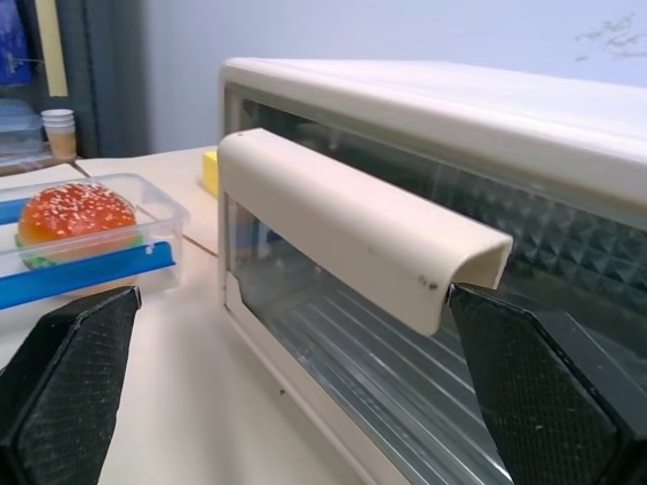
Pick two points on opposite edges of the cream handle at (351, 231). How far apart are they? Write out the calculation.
Actual size ≈ 3.3 cm
Edge pixels: (333, 275), (375, 178)
Size in the image = √((375 - 333)² + (275 - 178)²) = 106 px
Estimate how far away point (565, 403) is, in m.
0.063
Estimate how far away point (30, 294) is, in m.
0.300
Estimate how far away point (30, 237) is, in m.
0.341
